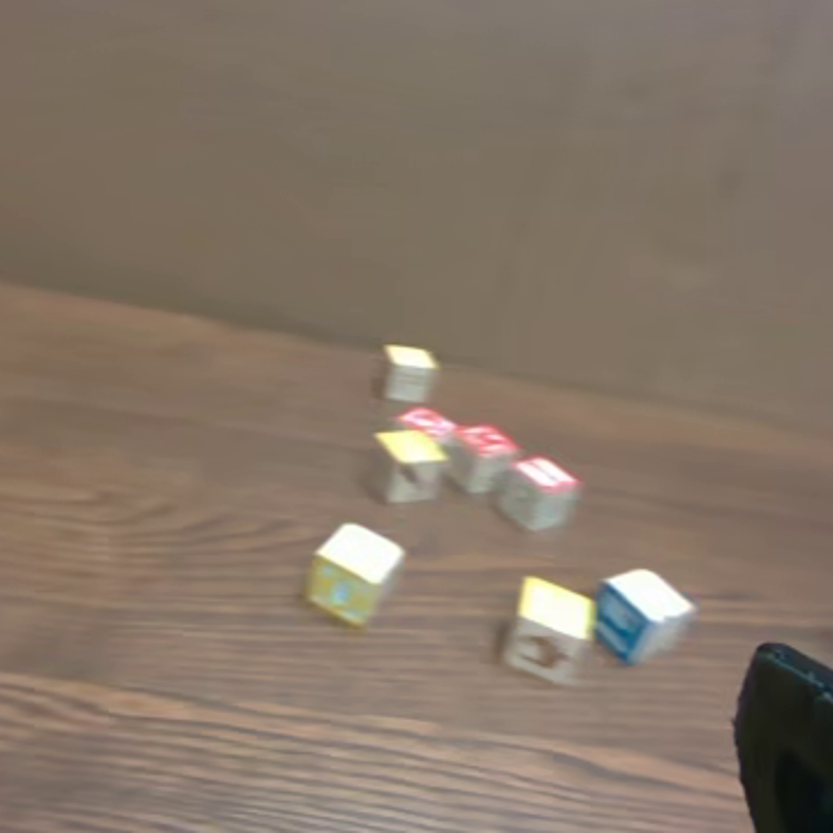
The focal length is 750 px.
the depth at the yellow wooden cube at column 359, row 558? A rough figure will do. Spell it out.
thirty-four centimetres
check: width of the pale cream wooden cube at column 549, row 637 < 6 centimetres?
yes
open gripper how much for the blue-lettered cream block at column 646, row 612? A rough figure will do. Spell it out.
four centimetres
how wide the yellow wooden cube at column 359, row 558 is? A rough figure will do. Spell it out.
three centimetres
